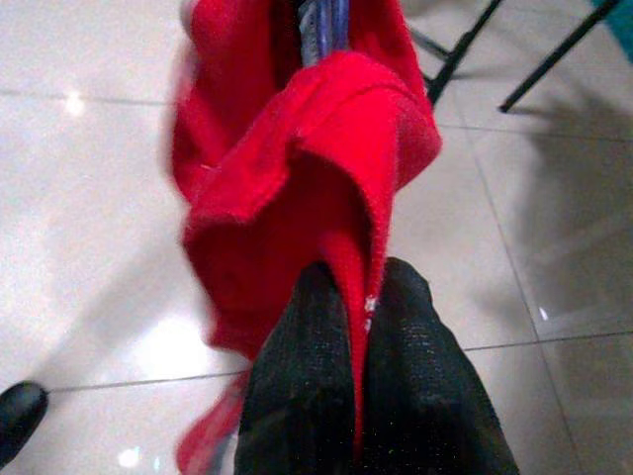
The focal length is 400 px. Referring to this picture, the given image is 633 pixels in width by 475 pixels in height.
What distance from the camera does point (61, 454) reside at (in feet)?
1.863

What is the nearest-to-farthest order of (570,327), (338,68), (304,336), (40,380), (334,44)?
1. (304,336)
2. (338,68)
3. (334,44)
4. (40,380)
5. (570,327)

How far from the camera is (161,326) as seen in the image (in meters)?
0.660

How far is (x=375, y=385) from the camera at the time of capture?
0.062 meters

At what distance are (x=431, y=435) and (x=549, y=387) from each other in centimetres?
93.4

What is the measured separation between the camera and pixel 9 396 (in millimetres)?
561

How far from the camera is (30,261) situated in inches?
25.71

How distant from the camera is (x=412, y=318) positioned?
0.065 metres

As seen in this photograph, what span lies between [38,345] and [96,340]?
0.081 m

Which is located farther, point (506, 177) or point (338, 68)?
point (506, 177)

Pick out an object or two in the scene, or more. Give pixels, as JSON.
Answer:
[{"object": "purple-blue hanger", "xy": [324, 26]}]

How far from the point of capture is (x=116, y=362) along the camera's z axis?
24.57 inches

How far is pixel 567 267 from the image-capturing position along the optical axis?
0.915m

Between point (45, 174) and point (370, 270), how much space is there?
2.709ft

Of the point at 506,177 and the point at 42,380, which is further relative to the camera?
the point at 506,177

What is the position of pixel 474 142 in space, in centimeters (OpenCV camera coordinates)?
(39.4, -22.6, 99.1)

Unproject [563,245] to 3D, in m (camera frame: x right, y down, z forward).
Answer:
(0.584, 0.032, 0.934)

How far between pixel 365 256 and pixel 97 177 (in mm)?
791
